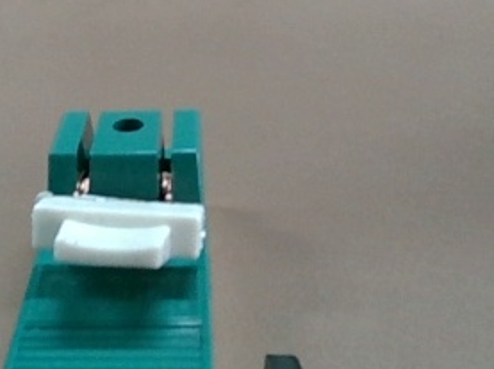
longest side of the white handle located at x=120, y=229: 0.04 m
